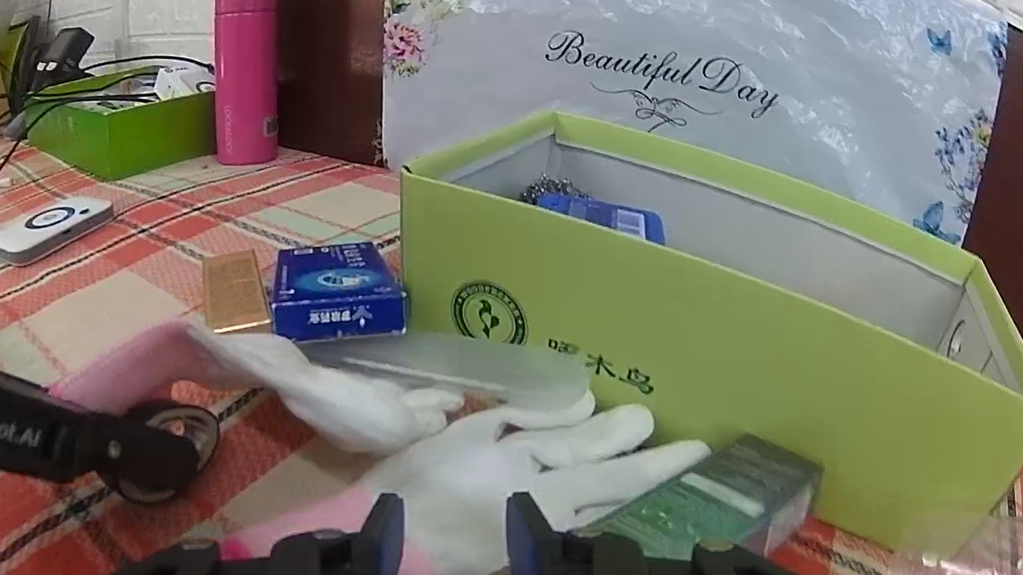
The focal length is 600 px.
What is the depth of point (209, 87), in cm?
58.0
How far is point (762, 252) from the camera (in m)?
0.308
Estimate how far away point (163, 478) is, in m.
0.179
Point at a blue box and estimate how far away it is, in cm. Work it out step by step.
Pixel: (327, 290)
Opposite edges: (271, 297), (400, 285)
Span in pixels = sqrt((400 - 271)**2 + (297 - 285)**2) = 130 px
Real span ~ 5.6 cm
Distance = focal length * real span / span in pixels = 600 * 5.6 / 130 = 25.8 cm
